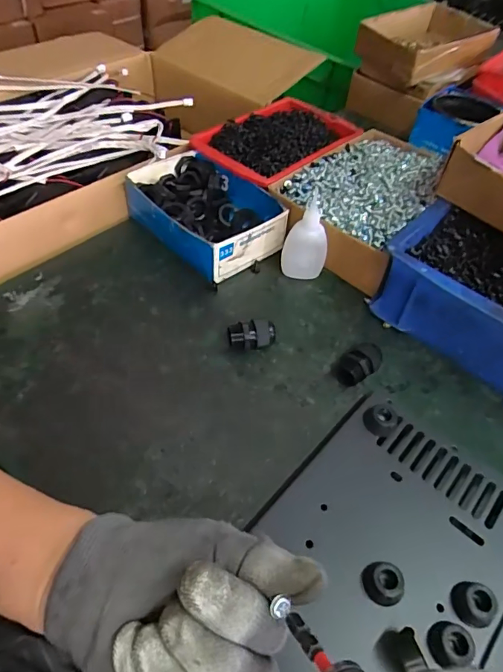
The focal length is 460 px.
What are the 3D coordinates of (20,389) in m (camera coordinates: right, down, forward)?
(-0.192, 0.044, 0.380)

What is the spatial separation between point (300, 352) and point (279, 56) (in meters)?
0.514

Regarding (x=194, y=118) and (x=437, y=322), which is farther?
(x=194, y=118)

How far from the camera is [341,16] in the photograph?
3.981 feet

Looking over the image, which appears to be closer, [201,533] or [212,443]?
[201,533]

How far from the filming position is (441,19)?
2.481 ft

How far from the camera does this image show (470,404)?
15.86 inches

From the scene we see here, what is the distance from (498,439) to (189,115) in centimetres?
68.0

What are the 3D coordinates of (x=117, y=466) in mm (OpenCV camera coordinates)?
(-100, 97, 343)

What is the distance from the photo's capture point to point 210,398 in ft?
1.278

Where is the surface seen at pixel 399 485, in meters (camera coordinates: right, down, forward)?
(0.109, 0.110, 0.338)

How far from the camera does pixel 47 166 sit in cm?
52.4

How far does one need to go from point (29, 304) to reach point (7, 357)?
67 mm

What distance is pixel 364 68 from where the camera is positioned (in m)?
0.725

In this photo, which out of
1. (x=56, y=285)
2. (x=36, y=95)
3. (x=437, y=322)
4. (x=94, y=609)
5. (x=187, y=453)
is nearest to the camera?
(x=94, y=609)

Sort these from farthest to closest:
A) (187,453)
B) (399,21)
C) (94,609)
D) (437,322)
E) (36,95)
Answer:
(399,21) → (36,95) → (437,322) → (187,453) → (94,609)

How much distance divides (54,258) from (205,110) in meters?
0.423

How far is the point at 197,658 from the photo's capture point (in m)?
0.179

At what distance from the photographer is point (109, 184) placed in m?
0.515

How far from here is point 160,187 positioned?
1.704 feet

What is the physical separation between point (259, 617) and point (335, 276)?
1.196 ft

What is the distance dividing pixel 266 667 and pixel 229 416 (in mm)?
207
